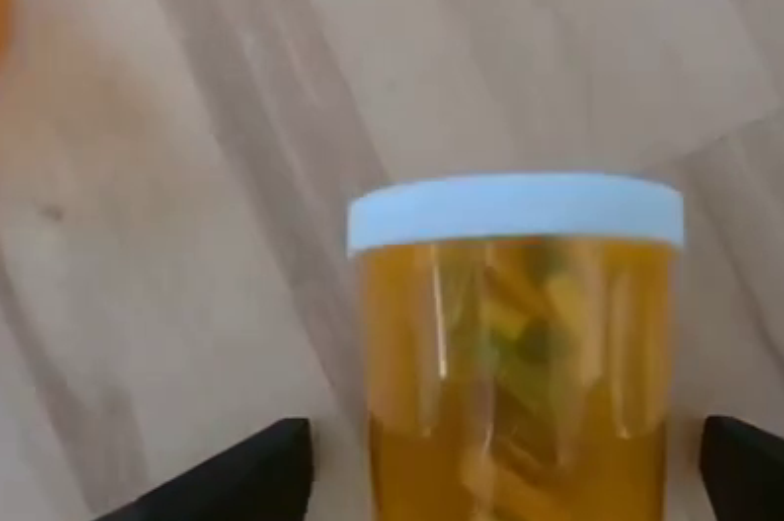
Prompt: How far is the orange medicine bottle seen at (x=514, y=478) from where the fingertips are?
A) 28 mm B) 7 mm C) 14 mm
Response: A

